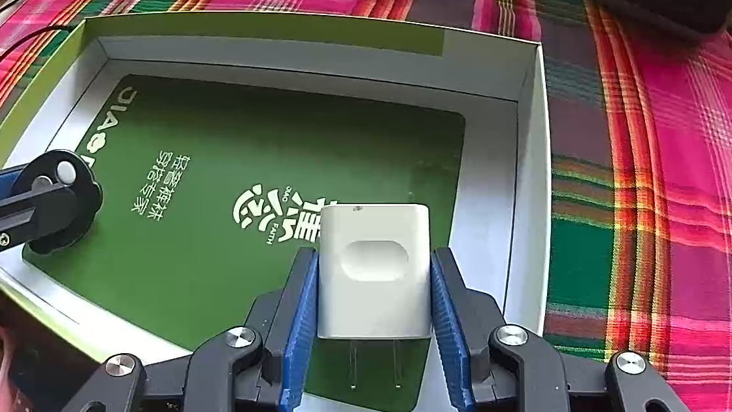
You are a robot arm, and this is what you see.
Tell me if the white charger at [374, 250] is wider than 0.01 meters. Answer: Yes
Work out how far the white charger at [374, 250] is from the camera's viewpoint. A rough figure will do. Answer: Approximately 0.11 meters
